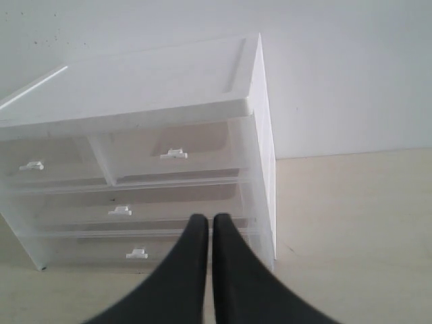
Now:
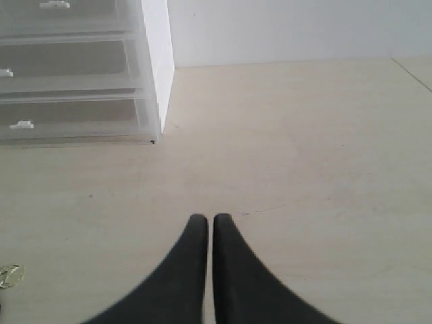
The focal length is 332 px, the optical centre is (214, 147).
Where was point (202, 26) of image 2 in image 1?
[305, 118]
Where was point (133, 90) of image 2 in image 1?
[246, 221]
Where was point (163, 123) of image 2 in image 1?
[275, 245]
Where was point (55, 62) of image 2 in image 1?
[169, 197]
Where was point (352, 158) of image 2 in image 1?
out of view
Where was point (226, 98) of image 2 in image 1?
[342, 205]
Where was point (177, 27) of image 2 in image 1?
[278, 121]
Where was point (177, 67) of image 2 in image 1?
[277, 158]
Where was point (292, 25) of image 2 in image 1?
[413, 111]
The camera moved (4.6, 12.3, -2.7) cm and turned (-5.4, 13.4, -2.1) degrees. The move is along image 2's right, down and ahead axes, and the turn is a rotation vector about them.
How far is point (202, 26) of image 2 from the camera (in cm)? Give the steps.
Match in image 1: (305, 118)
Lens distortion: small
Without the rotation = (305, 118) rotated by (5.4, -13.4, 2.1) degrees = (227, 89)
Disparity in y = 89 − 26 = 63 px
Pixels from centre = 89 − 147 = -58 px
Depth = (focal length × move down − pixels from centre × move ahead) ÷ disparity = (332 × 12.3 − (-58) × (-2.7)) ÷ 63 = (4083.6 − 156.6) ÷ 63 = 3927 ÷ 63 = 62.3 cm
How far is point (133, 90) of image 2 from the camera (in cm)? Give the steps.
Match in image 1: (246, 221)
Lens distortion: small
Without the rotation = (246, 221) rotated by (5.4, -13.4, 2.1) degrees = (166, 189)
Disparity in y = 189 − 90 = 99 px
Pixels from centre = 189 − 147 = 42 px
Depth = (focal length × move down − pixels from centre × move ahead) ÷ disparity = (332 × 12.3 − 42 × (-2.7)) ÷ 99 = (4083.6 − (-113.4)) ÷ 99 = 4197 ÷ 99 = 42.4 cm
